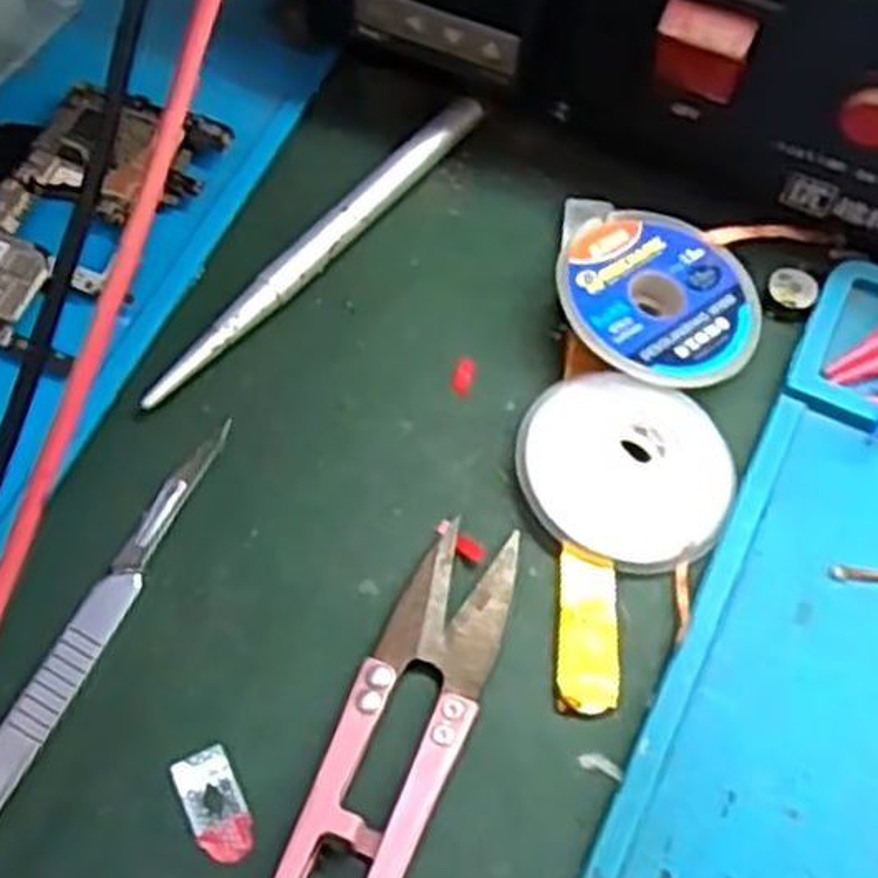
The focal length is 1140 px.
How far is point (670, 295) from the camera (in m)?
0.248
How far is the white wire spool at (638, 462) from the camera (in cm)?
23.7
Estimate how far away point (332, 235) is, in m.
0.265
